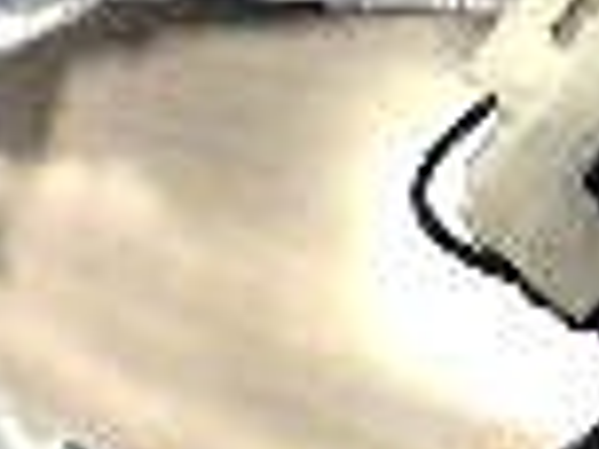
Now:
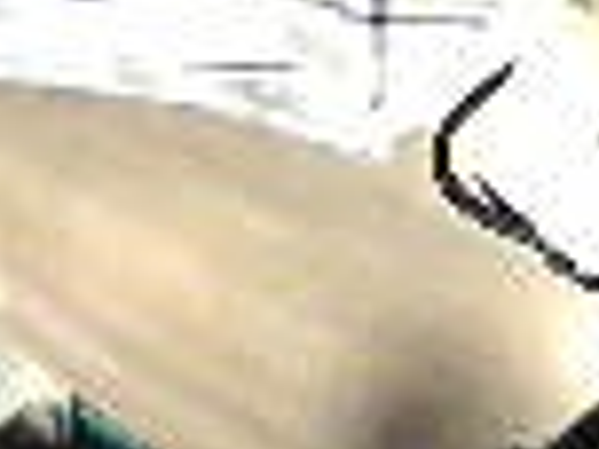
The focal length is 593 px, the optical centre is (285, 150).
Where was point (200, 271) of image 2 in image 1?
[292, 260]
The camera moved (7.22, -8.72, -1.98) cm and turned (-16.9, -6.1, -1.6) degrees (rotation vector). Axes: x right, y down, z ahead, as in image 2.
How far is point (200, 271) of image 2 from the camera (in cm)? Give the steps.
Same point in image 1: (292, 260)
Lens distortion: small
Without the rotation = (292, 260) rotated by (16.9, 6.1, 1.6) degrees = (355, 85)
Parallax in y = 85 - 271 = -186 px
Pixels from centre = 85 - 150 = -65 px
Depth = (focal length * move down - pixels from centre * move ahead) / parallax = (593 * (-8.72) - (-65) * (-1.98)) / (-186) = (-5170.96 - 128.7) / (-186) = -5299.66 / (-186) = 28.5 cm
